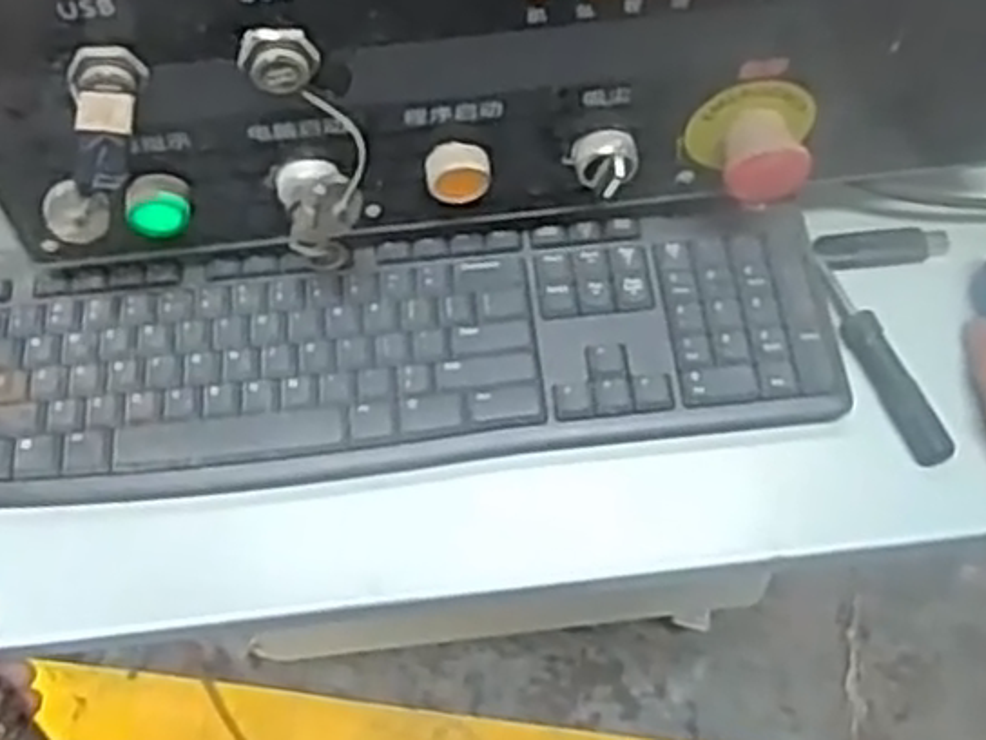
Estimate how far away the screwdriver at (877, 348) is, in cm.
61.6
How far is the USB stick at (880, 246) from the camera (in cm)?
64.7
